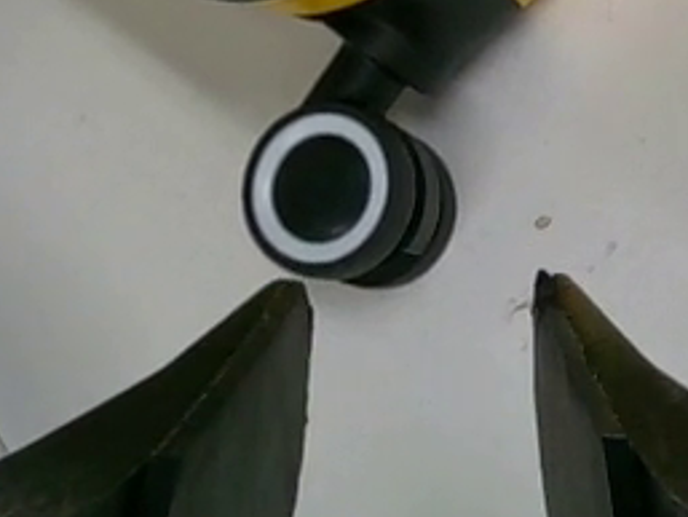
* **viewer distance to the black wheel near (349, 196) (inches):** 12.3
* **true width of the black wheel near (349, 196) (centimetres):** 6.6
